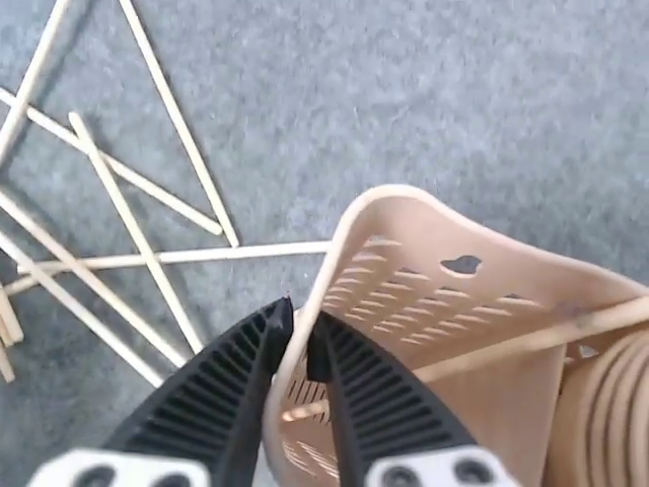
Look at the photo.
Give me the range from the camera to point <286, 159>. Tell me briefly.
Measured from the camera, point <286, 159> is 27.6 centimetres away.
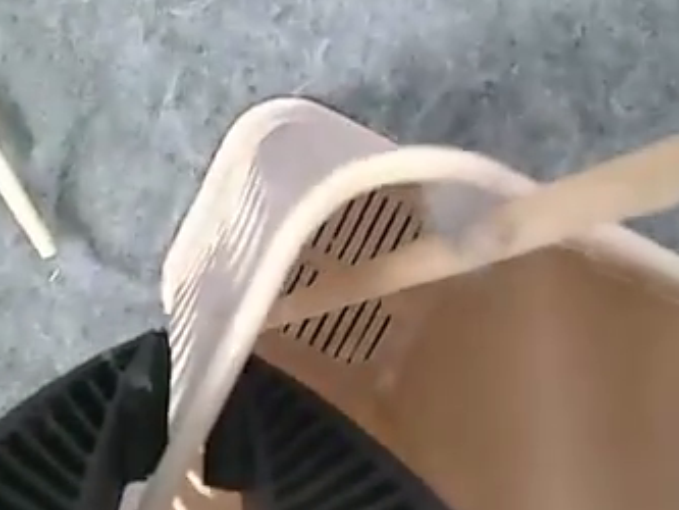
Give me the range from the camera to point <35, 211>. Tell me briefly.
Measured from the camera, point <35, 211> is 24.8 centimetres away.
